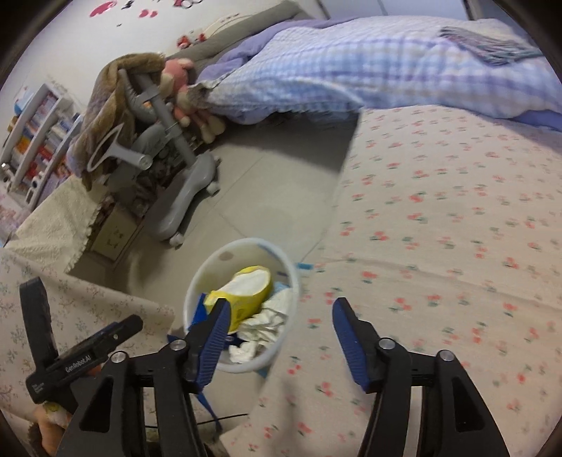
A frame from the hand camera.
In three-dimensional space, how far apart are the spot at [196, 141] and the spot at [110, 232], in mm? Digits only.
954
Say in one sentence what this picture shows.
A black gripper is held in front of a flower-patterned surface, with a white tub of items beside it and a bed with checked bedding in the background.
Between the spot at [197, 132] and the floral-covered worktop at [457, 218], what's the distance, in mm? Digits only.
1647
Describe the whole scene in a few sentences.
A wide-angle view shows a room with a pale, flower-patterned surface on the right and a white tub holding yellow, white and blue items beside it. Behind them are a bed with blue and white checked bedding, a grey wheeled frame and a pink soft toy on a tiled floor. Black gripper fingers reach in from the bottom, and books stand on a white rack at the left.
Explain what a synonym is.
A synonym is a word that means the same, or nearly the same, as another word.
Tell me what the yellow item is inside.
A round white tub.
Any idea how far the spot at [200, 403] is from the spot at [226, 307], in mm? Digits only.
597
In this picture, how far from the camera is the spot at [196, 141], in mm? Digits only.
1415
